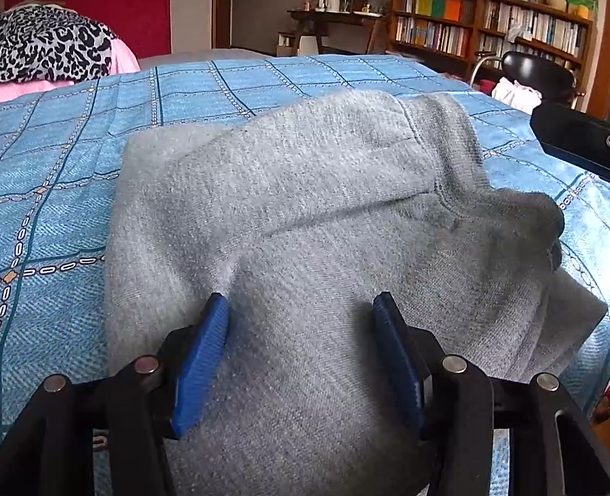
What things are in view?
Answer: Gray folded garment, bed, gripper, bookshelves, chair
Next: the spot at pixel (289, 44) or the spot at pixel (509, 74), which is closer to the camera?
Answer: The spot at pixel (509, 74)
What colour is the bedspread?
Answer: The bedspread is blue.
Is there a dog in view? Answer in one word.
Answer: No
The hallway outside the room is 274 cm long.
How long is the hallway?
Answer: 274 cm
